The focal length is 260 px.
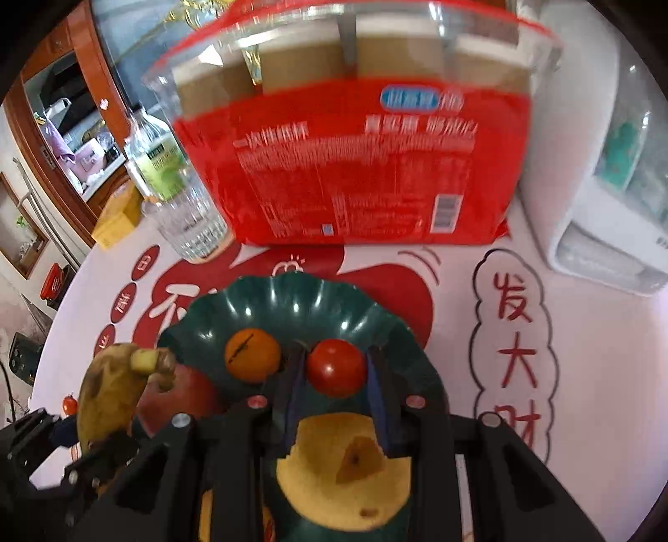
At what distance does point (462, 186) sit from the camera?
162 mm

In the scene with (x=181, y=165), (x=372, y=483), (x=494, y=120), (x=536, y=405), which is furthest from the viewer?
(x=181, y=165)

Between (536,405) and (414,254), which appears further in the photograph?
(414,254)

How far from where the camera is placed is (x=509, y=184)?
0.155 metres

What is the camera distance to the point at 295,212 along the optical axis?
203 mm

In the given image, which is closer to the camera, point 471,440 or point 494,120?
point 471,440

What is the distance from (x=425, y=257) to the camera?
22.0 centimetres

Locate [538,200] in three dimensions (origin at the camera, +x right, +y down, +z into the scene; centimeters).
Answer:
(20.0, -8.5, 18.2)

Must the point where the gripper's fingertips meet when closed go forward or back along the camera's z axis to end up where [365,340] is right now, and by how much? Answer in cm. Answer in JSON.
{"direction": "forward", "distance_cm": 3.9}

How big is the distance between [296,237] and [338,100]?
0.430 feet

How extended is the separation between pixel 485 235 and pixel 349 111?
0.532 ft

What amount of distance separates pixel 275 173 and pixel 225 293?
0.344ft

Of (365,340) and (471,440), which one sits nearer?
(471,440)

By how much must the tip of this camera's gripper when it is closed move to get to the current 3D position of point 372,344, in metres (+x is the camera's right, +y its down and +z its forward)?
(0.024, 0.001, 0.036)

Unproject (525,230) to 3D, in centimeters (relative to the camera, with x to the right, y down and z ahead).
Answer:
(21.0, -6.3, 21.9)

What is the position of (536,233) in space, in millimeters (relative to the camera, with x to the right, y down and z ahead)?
(207, -55, 198)

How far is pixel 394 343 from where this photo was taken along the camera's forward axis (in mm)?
159

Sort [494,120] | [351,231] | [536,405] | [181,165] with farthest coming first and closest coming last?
[181,165], [351,231], [536,405], [494,120]

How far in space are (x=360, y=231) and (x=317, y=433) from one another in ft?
0.536

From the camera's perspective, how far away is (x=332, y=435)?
0.104 meters

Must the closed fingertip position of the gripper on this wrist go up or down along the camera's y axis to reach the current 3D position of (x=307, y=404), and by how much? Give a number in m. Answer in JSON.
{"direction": "down", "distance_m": 0.042}

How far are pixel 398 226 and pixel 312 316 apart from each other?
0.337ft

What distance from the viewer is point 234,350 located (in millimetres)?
154

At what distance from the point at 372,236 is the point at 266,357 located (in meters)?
0.135

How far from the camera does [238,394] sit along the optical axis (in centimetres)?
16.8

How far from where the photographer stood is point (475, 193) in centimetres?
16.5

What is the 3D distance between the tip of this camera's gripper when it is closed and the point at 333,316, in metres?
0.053
